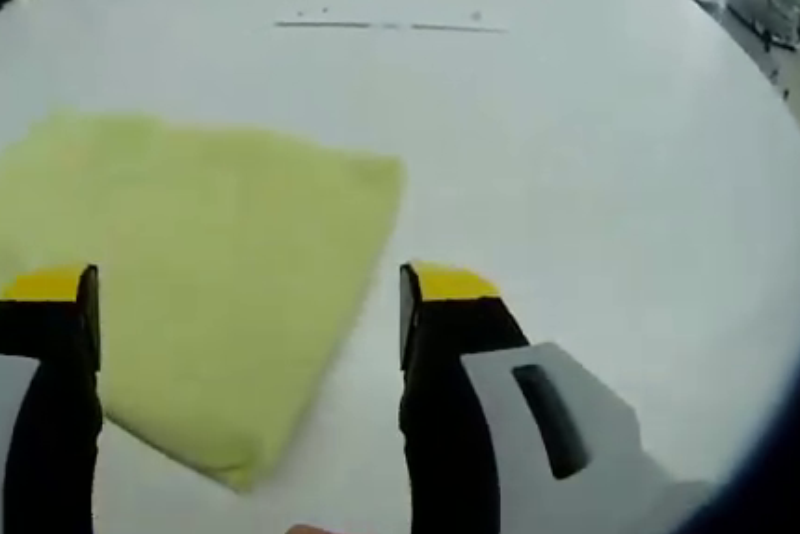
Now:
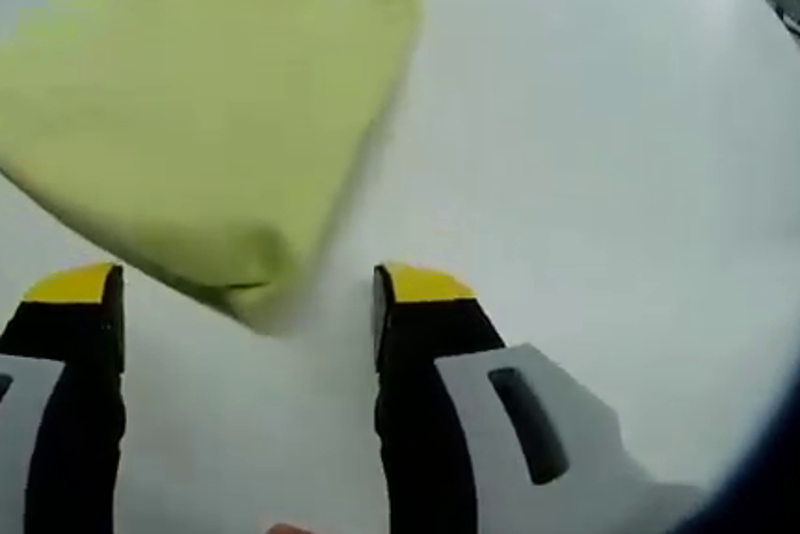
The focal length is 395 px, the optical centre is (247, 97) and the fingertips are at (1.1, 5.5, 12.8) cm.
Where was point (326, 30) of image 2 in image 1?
[304, 213]
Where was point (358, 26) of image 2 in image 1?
[335, 208]
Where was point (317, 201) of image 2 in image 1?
[292, 397]
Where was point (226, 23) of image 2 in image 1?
[206, 196]
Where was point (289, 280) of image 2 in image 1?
[268, 461]
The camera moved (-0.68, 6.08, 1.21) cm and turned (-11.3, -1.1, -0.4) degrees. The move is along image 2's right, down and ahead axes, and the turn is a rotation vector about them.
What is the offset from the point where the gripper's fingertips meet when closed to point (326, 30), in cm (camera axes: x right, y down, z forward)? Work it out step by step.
Match in image 1: (304, 213)
Lens distortion: small
With the camera's turn undone = (304, 213) rotated by (11.3, 1.1, 0.4) degrees = (309, 133)
Disparity in y = 133 - 30 = 103 px
Pixels from centre = 133 - 97 = 36 px
Depth = (focal length × move down - pixels from centre × move ahead) / disparity = (395 × 6.08 - 36 × 1.21) / 103 = (2401.6 - 43.56) / 103 = 2358.04 / 103 = 22.9 cm
Right of the camera ≈ 4.7 cm
Down from the camera ≈ -4.0 cm
From the fingertips = (right, down, depth) - fingertips = (4.7, -4.0, 22.9) - (1.1, 5.5, 12.8) = (3.6, -9.5, 10.1) cm
Between the fingers? no
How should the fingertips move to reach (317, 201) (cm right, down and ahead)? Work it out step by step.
Match in image 1: (292, 397)
Lens distortion: too large to triangulate
Depth by eye ≈ 13.9 cm
Right of the camera = (x - centre x) × depth / focal length = (317 - 247) × 13.9 / 395 = 2.5 cm
Down from the camera = (y - centre y) × depth / focal length = (201 - 97) × 13.9 / 395 = 3.7 cm
From the fingertips = (right, down, depth) - fingertips = (2.5, 3.7, 13.9) - (1.1, 5.5, 12.8) = (1.4, -1.8, 1.1) cm
Between the fingers? maybe
